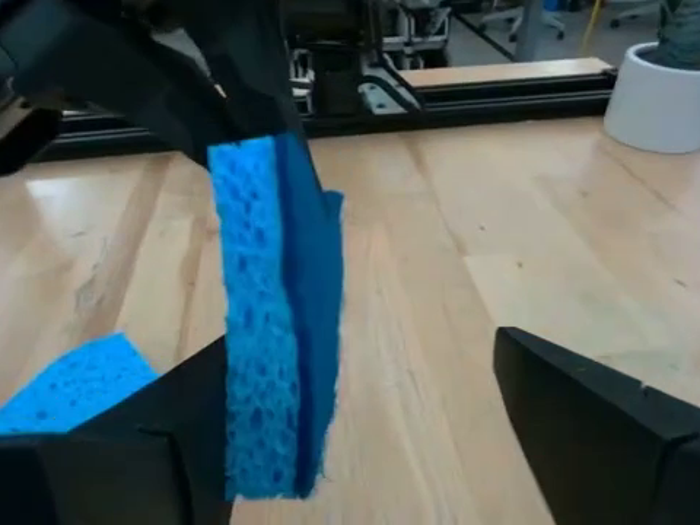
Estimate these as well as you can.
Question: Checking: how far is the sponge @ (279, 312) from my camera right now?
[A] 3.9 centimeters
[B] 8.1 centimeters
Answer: B

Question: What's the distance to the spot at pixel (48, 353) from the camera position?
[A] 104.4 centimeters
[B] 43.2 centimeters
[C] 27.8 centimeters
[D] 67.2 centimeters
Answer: C

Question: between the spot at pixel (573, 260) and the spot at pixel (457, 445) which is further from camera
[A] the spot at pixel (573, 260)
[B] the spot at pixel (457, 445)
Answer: A

